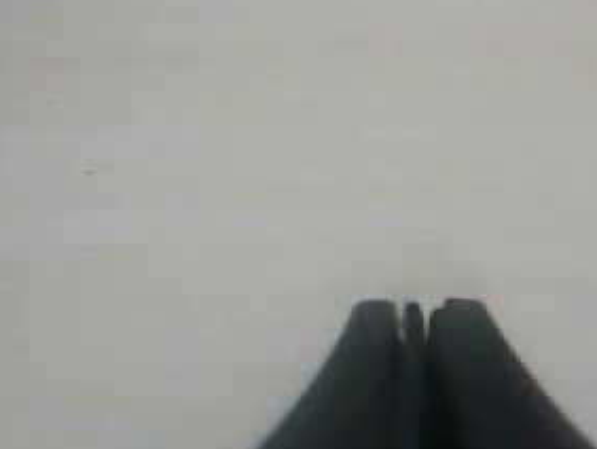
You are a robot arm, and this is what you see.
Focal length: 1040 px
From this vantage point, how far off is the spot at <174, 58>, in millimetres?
569 millimetres
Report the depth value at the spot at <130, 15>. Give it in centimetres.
61.0 centimetres
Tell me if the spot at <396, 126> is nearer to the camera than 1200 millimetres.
Yes
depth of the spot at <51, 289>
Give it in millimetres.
426 millimetres
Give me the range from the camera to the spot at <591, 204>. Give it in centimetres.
44.3 centimetres
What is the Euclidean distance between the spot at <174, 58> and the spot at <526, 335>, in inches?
10.7 inches
